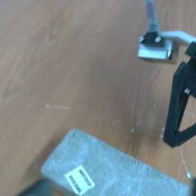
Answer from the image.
* **gripper translation to the case @ column 125, row 192:** 0.005 m right / 0.098 m down / 0.098 m forward.
